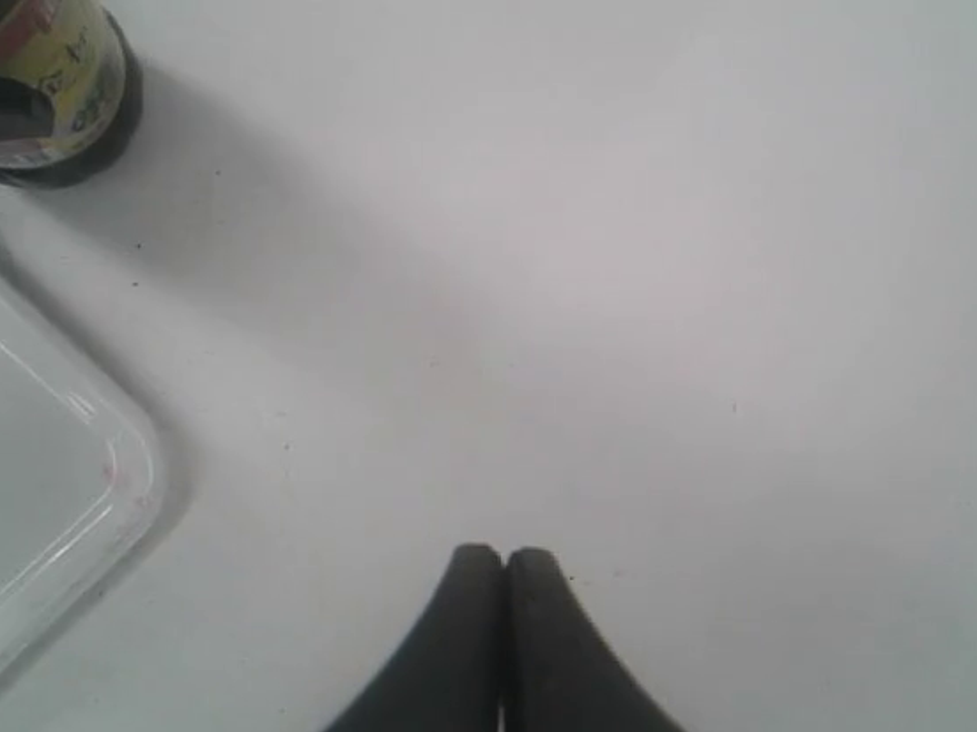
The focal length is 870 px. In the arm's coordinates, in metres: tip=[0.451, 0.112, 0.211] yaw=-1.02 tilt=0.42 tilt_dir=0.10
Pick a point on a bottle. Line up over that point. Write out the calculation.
Bottle: at (39, 75)
Spot straight below the gripper: (384, 481)
Offset right in the picture ≈ -0.088 m
Offset up in the picture ≈ 0.103 m
Picture right, in the arm's axes = (cos(yaw), sin(yaw)) = (cos(-1.02), sin(-1.02)) = (0.523, -0.852)
Picture up, in the arm's axes = (-sin(yaw), cos(yaw)) = (0.852, 0.523)
Move = offset right × picture right + offset up × picture up = -0.088 × (0.523, -0.852) + 0.103 × (0.852, 0.523) = (0.042, 0.129) m
Target = tip + move = (0.451, 0.112) + (0.042, 0.129) = (0.493, 0.241) m
Distance to move = √(0.042² + 0.129²) = 0.136 m
Lined up already (within 0.02 m)? 0.136 ≥ 0.02, so no
